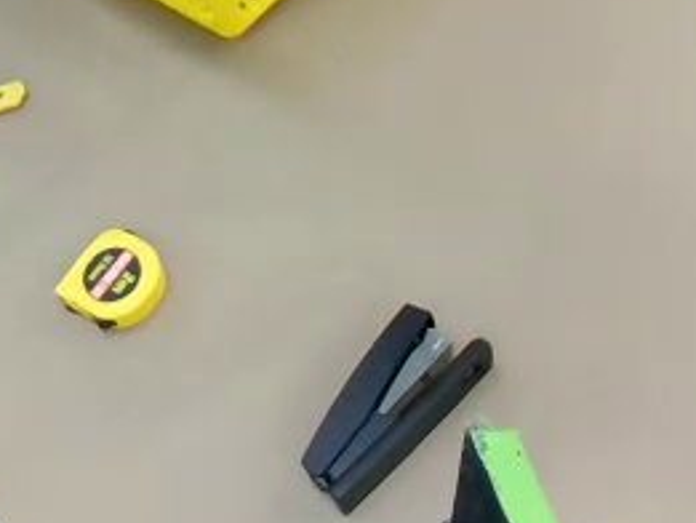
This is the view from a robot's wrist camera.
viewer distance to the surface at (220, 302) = 60.2 centimetres
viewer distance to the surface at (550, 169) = 61.4 centimetres
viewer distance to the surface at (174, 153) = 66.3 centimetres
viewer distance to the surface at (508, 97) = 64.6 centimetres
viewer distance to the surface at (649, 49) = 64.7 centimetres
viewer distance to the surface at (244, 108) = 67.3 centimetres
